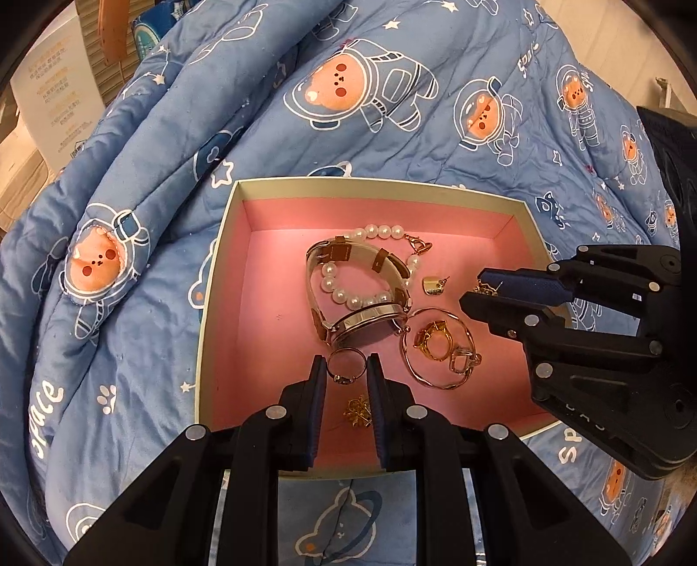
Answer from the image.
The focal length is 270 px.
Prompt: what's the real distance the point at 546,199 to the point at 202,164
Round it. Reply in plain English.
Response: Roughly 34 cm in a straight line.

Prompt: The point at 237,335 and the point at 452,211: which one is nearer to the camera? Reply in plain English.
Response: That's the point at 237,335.

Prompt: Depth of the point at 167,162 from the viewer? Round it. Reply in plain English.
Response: About 12 cm.

